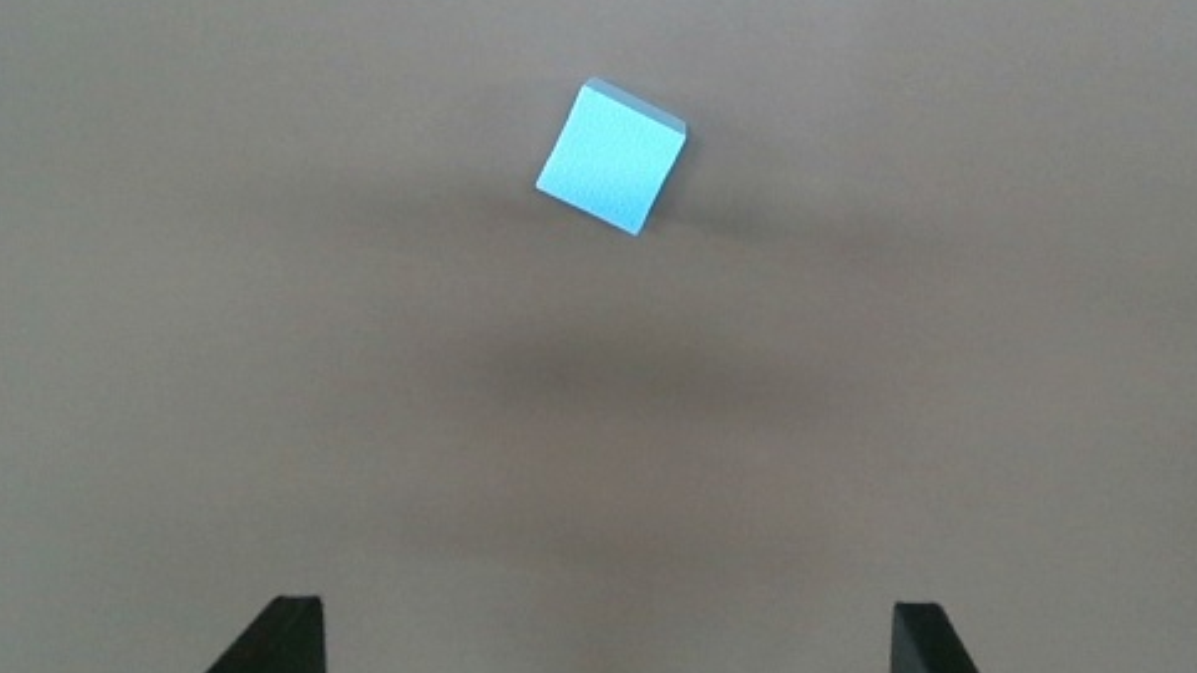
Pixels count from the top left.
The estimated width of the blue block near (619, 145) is 6 cm.
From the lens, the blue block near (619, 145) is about 51 cm away.
